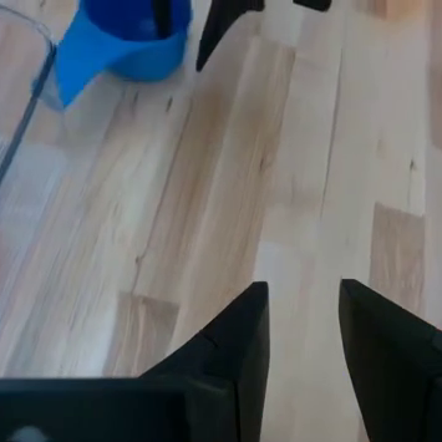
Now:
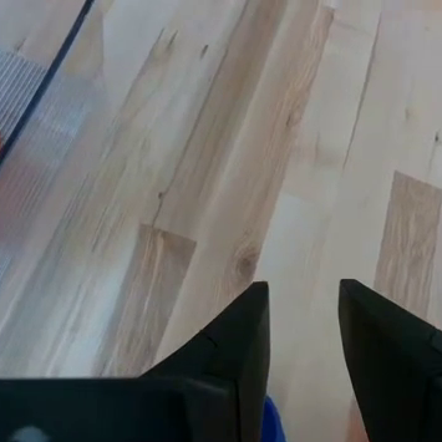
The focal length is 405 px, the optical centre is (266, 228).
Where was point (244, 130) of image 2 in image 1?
[217, 181]
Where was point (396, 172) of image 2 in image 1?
[377, 204]
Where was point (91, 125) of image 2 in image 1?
[60, 195]
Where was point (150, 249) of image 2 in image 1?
[131, 318]
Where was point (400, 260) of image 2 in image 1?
[389, 295]
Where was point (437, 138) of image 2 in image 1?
[412, 165]
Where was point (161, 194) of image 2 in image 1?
[138, 259]
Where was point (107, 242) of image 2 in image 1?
[86, 316]
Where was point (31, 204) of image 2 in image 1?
[4, 286]
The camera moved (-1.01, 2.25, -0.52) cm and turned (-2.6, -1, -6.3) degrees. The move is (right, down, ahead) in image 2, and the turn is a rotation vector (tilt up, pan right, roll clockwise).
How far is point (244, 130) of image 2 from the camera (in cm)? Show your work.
In image 1: (217, 181)
Lens distortion: small
Corrected for the turn = (217, 181) rotated by (2.6, 1, 6.3) degrees = (230, 158)
Disparity in y = 158 - 130 = 28 px
Pixels from centre = 158 - 228 = -70 px
Depth = (focal length * move down - pixels from centre * move ahead) / disparity = (405 * 2.25 - (-70) * (-0.52)) / 28 = (911.25 - 36.4) / 28 = 874.85 / 28 = 31.2 cm
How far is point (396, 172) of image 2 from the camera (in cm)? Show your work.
In image 1: (377, 204)
Lens distortion: small
Corrected for the turn = (377, 204) rotated by (2.6, 1, 6.3) degrees = (388, 198)
Disparity in y = 198 - 172 = 26 px
Pixels from centre = 198 - 228 = -30 px
Depth = (focal length * move down - pixels from centre * move ahead) / disparity = (405 * 2.25 - (-30) * (-0.52)) / 26 = (911.25 - 15.6) / 26 = 895.65 / 26 = 34.4 cm
